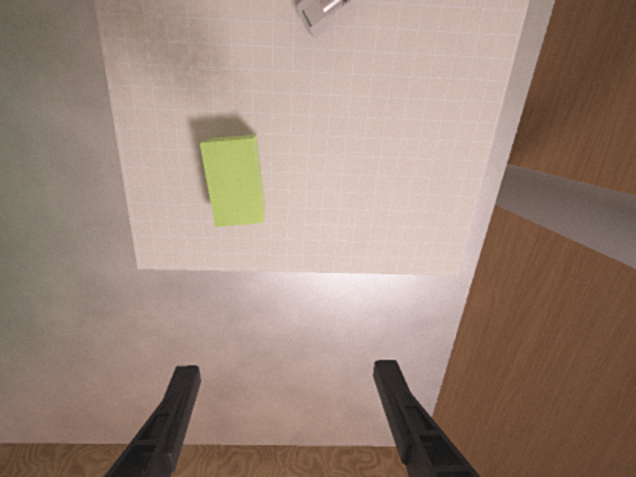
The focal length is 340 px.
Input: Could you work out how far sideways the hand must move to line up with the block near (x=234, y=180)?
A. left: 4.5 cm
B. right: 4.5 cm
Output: A
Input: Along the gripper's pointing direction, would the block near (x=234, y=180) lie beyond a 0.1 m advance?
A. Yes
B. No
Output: A
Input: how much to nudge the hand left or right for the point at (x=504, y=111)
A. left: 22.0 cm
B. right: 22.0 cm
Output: B
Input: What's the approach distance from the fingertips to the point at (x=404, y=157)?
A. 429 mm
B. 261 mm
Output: B
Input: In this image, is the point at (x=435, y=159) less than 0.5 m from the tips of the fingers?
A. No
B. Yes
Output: B
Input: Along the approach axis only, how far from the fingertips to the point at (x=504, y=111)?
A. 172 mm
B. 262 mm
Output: B
